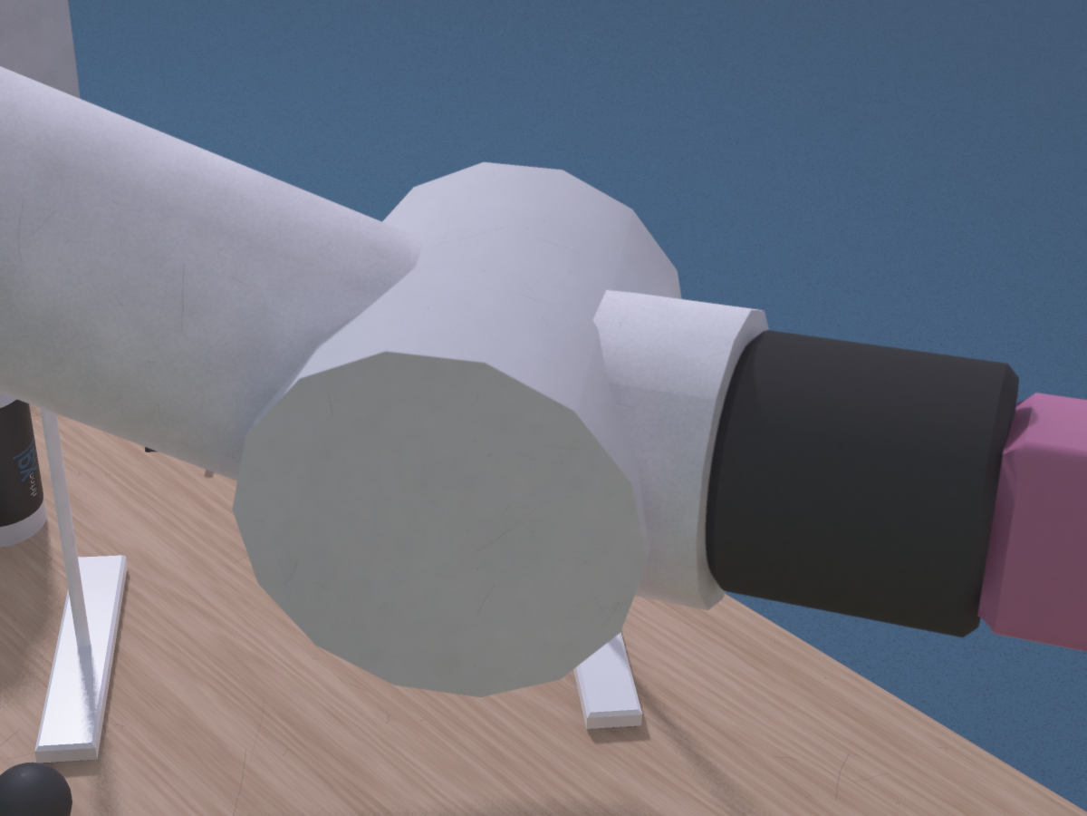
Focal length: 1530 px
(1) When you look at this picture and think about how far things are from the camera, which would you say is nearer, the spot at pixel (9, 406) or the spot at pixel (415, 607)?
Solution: spot at pixel (415, 607)
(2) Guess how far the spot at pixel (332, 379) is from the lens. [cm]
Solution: 34.8
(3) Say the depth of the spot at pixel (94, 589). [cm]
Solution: 88.6
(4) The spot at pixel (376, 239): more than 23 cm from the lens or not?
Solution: Yes.
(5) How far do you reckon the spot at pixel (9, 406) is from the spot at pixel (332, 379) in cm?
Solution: 60.7
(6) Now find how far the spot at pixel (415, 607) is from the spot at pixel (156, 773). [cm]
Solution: 45.9
